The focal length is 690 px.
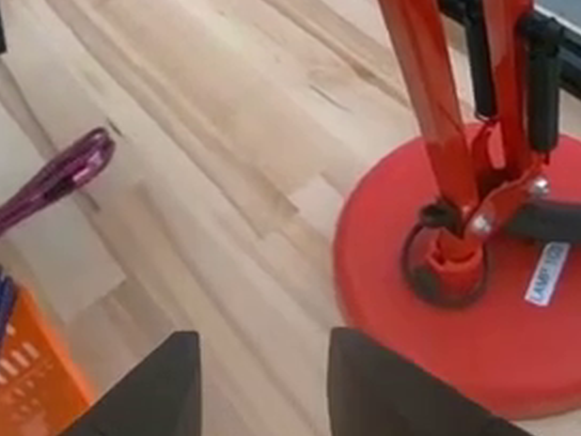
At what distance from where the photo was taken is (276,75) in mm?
438

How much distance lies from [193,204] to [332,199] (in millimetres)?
78

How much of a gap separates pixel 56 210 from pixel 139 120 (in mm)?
78

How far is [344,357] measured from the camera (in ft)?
0.317

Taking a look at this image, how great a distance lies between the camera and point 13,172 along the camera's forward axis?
1.395 feet

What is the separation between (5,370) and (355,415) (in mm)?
287

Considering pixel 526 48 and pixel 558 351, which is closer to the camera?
pixel 526 48

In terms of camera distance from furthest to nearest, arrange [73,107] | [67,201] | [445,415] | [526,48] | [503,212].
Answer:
1. [73,107]
2. [67,201]
3. [503,212]
4. [526,48]
5. [445,415]

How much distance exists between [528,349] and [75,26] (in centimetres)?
37.3

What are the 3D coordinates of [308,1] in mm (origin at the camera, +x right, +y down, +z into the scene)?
(11, -144, 470)

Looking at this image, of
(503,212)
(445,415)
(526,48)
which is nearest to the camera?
(445,415)

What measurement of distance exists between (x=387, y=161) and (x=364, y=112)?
62 mm

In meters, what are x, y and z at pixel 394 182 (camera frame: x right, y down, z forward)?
(0.050, -0.017, 0.351)

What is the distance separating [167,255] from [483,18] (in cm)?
22.1

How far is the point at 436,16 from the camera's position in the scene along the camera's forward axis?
6.72 inches

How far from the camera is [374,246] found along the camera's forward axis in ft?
1.095

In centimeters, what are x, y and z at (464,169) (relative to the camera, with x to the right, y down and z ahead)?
(5.9, -1.6, 24.8)

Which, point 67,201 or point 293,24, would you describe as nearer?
point 67,201

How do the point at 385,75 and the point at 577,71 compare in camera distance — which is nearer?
the point at 577,71

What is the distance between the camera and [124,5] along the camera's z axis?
497mm

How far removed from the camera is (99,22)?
0.491m

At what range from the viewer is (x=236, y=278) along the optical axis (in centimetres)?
36.3

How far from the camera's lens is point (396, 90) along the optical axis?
0.417 metres
